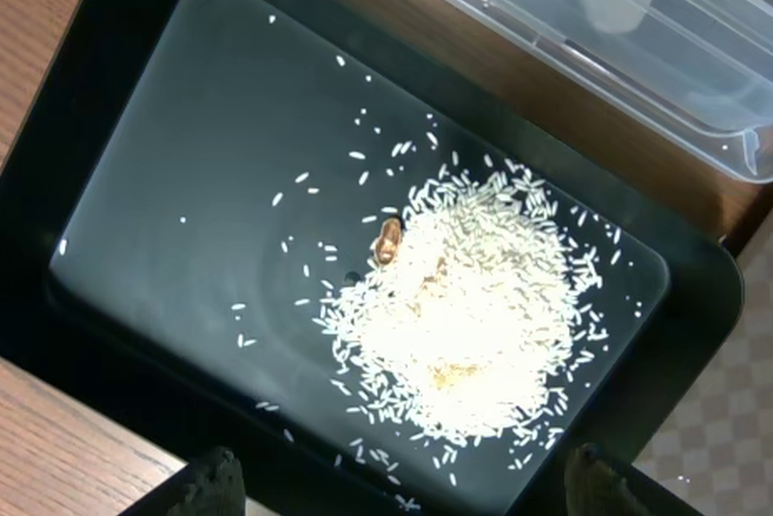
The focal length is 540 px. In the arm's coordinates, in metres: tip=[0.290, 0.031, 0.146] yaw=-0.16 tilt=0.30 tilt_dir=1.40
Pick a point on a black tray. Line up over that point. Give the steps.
Black tray: pixel (107, 318)
Where the gripper would land: (397, 306)
Offset right in the picture: about -0.136 m
Offset up in the picture: about -0.008 m
Picture right, in the arm's axes = (cos(yaw), sin(yaw)) = (cos(-0.16), sin(-0.16)) = (0.987, -0.159)
Picture up, in the arm's axes = (-sin(yaw), cos(yaw)) = (0.159, 0.987)
Move = offset right * picture right + offset up * picture up = -0.136 * (0.987, -0.159) + (-0.008) * (0.159, 0.987) = (-0.136, 0.014) m
New position = tip + move = (0.290, 0.031) + (-0.136, 0.014) = (0.154, 0.045) m
Length of the move = sqrt((-0.136)^2 + 0.014^2) = 0.137 m
Lined up to begin with (within 0.02 m)? 0.137 >= 0.02, so no
